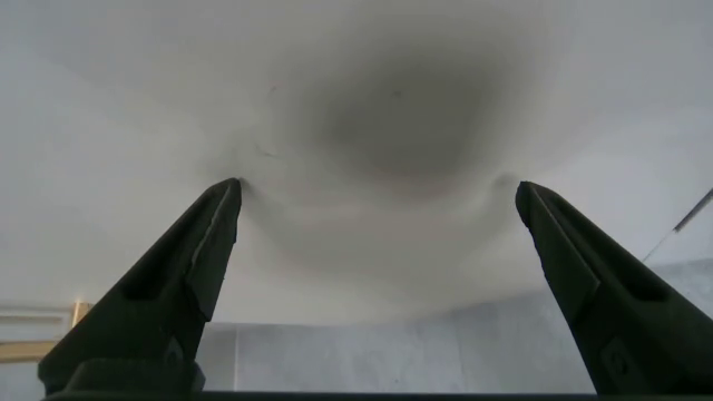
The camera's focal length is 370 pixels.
Question: What is the depth value of the point at (318, 381), in m? Return JSON.
Answer: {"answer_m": 0.763}

Question: What is the depth value of the point at (523, 377), in m? Return JSON.
Answer: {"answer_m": 0.576}

Question: What is the depth value of the point at (516, 378), in m? Return JSON.
Answer: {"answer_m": 0.581}

Question: What is the depth value of the point at (244, 374), in m? Return JSON.
Answer: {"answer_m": 0.845}

Question: Distance from the point at (244, 374) to the point at (318, 381), in m? Return JSON.
Answer: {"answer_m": 0.199}

